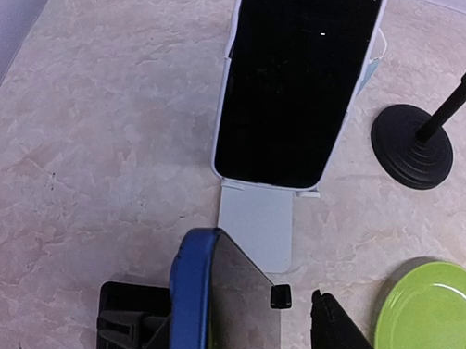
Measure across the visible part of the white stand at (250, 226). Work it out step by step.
Actual size ≈ 6.7 cm
Opposite edges: (217, 223), (291, 230)
Size in the image = sqrt((291 - 217)^2 + (230 - 223)^2) = 74 px
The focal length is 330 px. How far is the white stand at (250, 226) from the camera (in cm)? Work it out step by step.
Depth = focal length * actual size / size in the image = 330 * 6.7 / 74 = 29.9 cm
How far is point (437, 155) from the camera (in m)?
0.344
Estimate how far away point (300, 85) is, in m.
0.176
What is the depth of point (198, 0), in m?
0.451
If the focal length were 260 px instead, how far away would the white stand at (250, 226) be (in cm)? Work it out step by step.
Depth = focal length * actual size / size in the image = 260 * 6.7 / 74 = 23.5 cm
